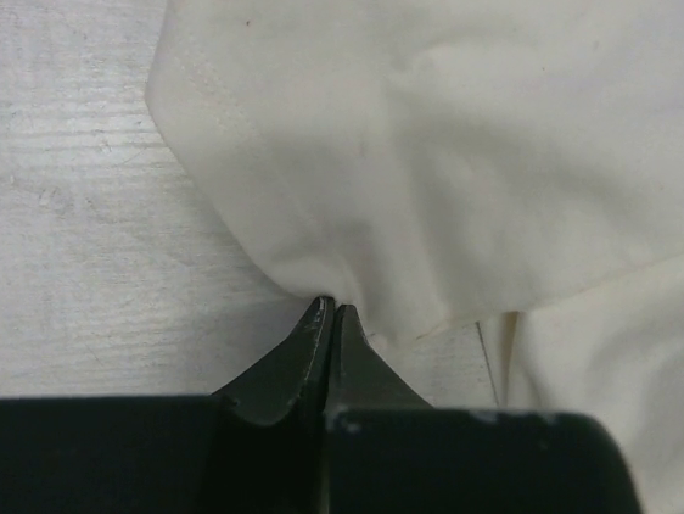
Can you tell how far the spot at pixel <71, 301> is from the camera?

13.8 cm

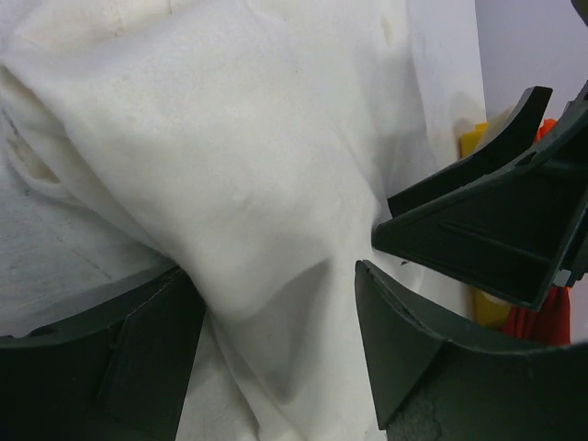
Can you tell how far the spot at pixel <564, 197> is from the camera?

15.1 cm

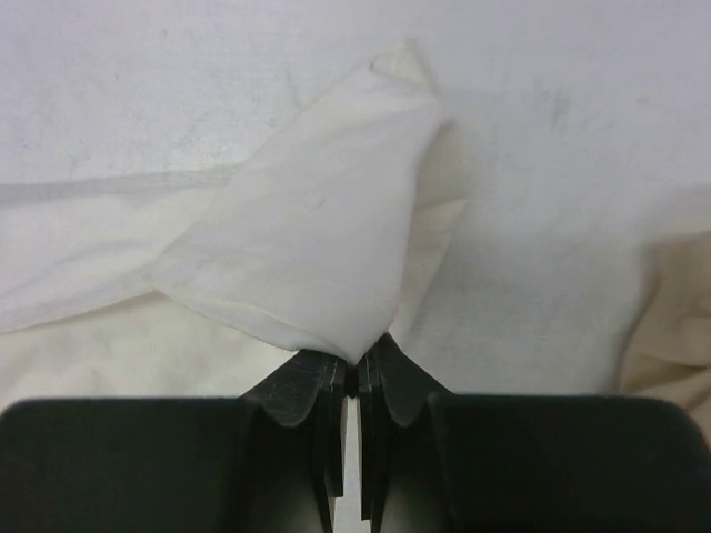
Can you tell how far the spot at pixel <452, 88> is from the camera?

26.9 cm

